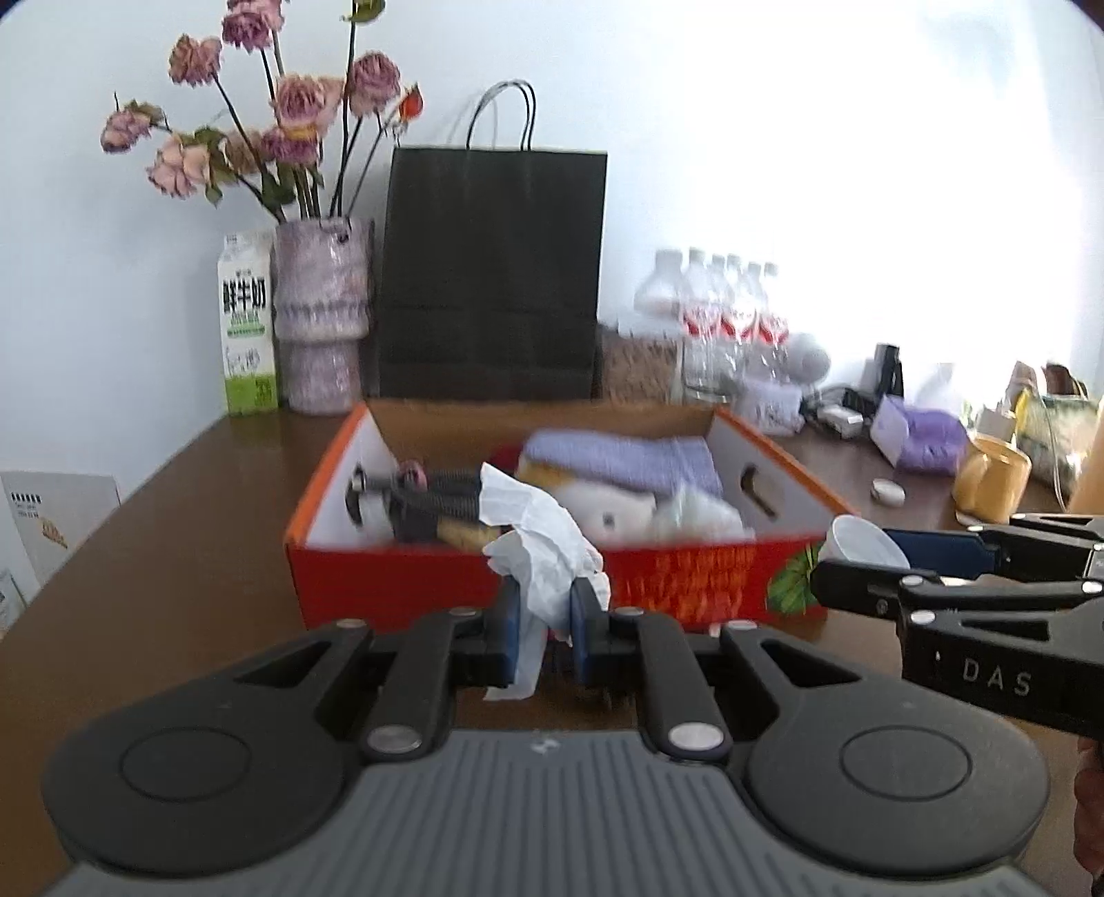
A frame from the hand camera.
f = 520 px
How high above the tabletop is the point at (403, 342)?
9 centimetres

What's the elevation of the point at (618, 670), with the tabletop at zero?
13 centimetres

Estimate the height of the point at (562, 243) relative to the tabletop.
21 centimetres

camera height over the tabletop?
21 centimetres

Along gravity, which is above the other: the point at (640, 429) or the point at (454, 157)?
the point at (454, 157)

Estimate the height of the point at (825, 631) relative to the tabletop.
0 centimetres

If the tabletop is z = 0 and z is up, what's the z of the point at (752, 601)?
3 centimetres

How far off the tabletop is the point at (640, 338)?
10 centimetres

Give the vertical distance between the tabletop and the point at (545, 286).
16 centimetres

